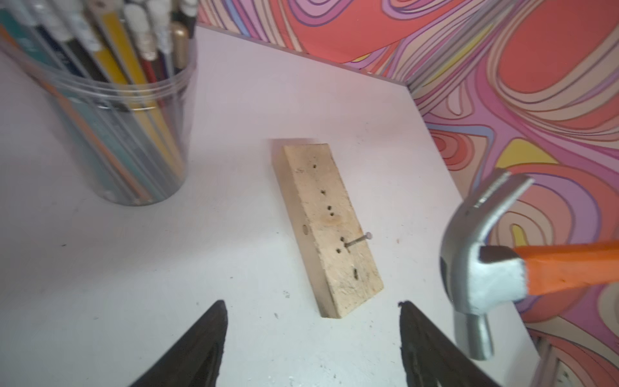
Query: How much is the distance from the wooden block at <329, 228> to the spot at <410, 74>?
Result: 62.8 centimeters
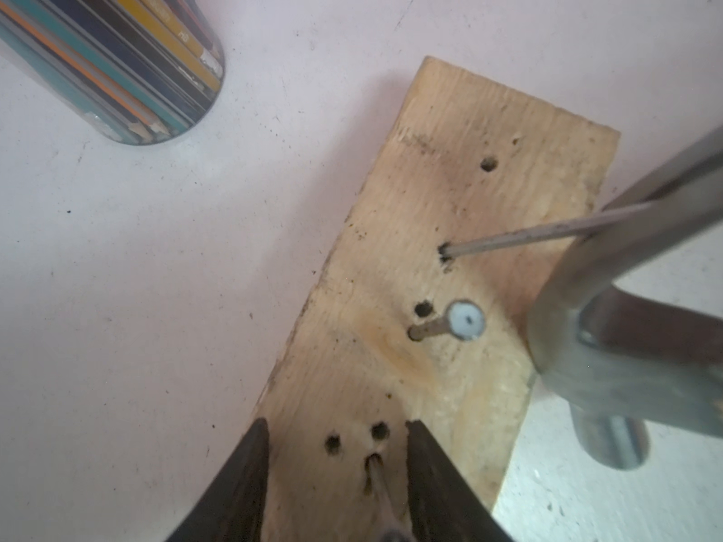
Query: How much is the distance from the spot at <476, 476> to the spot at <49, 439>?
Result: 18.3 centimeters
